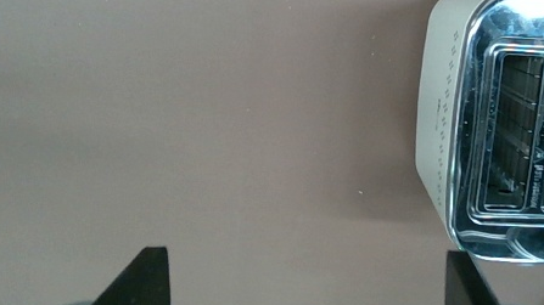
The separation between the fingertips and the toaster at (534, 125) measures 303 mm.
